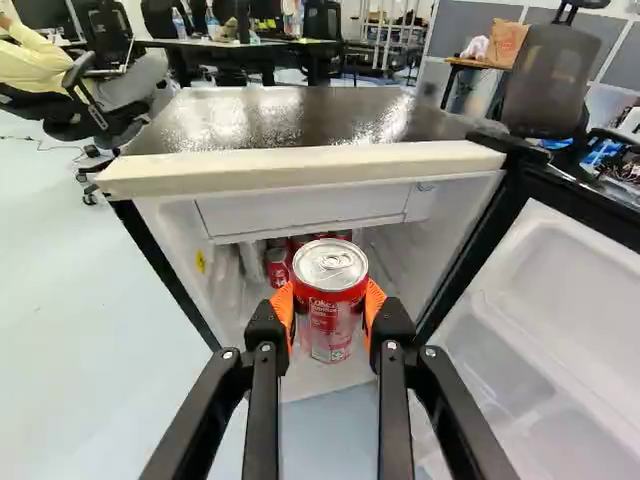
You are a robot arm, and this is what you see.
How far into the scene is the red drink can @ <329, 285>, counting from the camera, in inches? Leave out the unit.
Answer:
6.5
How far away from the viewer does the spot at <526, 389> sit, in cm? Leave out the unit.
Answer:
29.6
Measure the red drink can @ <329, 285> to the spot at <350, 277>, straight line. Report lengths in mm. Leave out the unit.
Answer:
17
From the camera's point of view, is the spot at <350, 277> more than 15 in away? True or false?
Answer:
False.
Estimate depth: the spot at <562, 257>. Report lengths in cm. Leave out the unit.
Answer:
25.4
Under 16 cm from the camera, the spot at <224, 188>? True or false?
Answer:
False.
